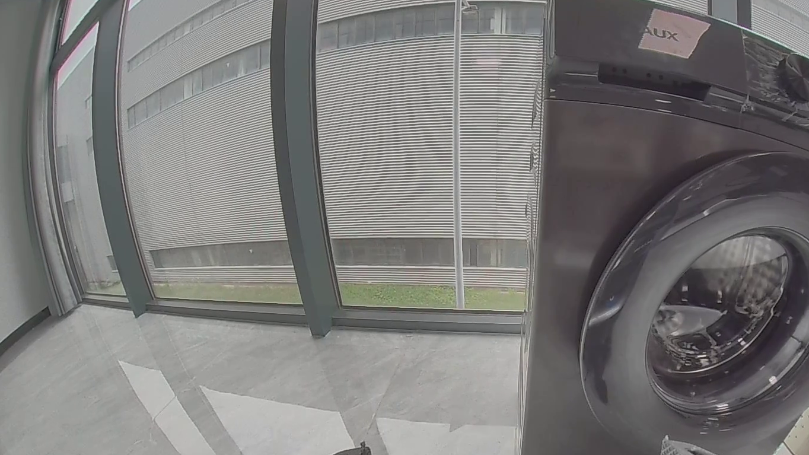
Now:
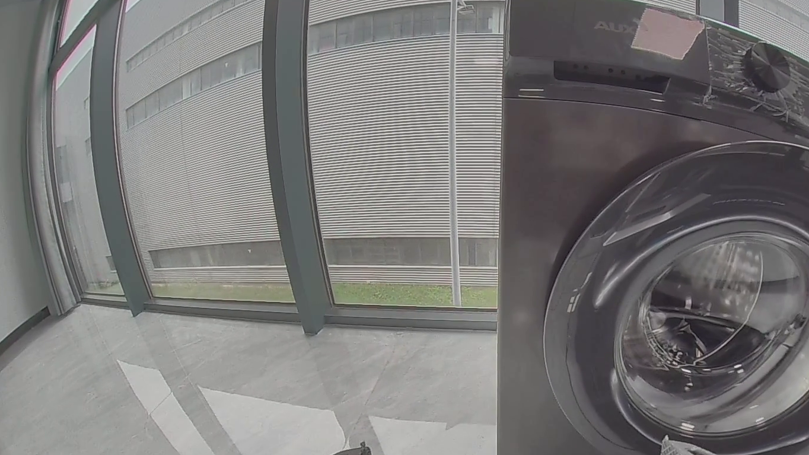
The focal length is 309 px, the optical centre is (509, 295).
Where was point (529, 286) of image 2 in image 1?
[563, 291]
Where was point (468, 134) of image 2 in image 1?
[472, 136]
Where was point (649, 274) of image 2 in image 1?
[676, 278]
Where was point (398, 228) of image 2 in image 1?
[408, 229]
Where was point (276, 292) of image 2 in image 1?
[278, 292]
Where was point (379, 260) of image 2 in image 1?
[387, 262]
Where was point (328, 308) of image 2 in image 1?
[335, 310]
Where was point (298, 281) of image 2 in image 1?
[305, 282]
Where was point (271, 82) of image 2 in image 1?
[279, 79]
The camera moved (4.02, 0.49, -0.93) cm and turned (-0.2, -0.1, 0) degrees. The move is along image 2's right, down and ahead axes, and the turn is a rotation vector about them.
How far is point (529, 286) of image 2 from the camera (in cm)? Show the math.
Match in image 1: (563, 291)
Lens distortion: small
With the camera's turn undone = (563, 291) rotated by (0.2, 0.1, 0) degrees = (564, 290)
Shift in x = 564 - 529 = 35 px
Pixels from centre = 564 - 509 = 55 px
Depth = (focal length * move right - pixels from centre * move ahead) / shift = (309 * 4.02 - 55 * (-0.93)) / 35 = (1242.18 - (-51.15)) / 35 = 1293.33 / 35 = 37.0 cm
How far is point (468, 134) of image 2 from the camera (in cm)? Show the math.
Match in image 1: (472, 136)
Lens distortion: too large to triangulate
Depth ~ 94.9 cm
